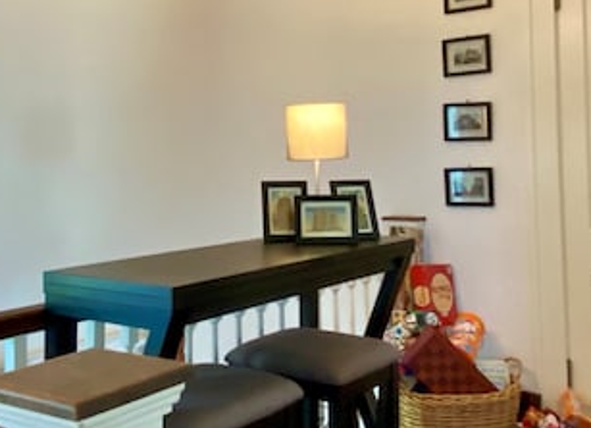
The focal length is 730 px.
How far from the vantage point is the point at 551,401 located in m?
3.26

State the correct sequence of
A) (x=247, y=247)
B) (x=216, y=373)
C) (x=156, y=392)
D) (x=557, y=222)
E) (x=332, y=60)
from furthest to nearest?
(x=332, y=60)
(x=557, y=222)
(x=247, y=247)
(x=216, y=373)
(x=156, y=392)

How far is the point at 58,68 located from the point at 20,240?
829mm

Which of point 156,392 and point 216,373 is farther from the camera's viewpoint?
point 216,373

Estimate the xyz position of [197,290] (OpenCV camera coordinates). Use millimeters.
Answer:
(-231, 176, 1726)

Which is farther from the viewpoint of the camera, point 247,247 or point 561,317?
point 561,317

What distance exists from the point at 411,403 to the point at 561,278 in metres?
0.85

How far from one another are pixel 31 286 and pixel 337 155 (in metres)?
1.61

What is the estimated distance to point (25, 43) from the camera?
10.7 feet

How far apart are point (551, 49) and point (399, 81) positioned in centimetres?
74

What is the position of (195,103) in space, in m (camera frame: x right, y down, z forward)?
(-0.58, -0.65, 4.21)

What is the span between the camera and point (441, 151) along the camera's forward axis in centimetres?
348

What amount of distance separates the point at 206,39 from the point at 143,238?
124cm

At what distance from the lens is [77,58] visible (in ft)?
11.5

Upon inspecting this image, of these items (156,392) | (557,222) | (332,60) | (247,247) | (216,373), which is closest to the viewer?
(156,392)

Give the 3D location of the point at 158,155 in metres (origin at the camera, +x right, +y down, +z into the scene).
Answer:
(-0.75, -0.33, 3.98)

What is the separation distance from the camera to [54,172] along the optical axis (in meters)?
3.40

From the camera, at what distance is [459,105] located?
11.2ft

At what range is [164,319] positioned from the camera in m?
1.68

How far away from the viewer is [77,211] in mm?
3511

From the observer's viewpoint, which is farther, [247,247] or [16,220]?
[16,220]

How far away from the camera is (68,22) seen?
3.45 metres

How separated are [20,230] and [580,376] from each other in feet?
8.26
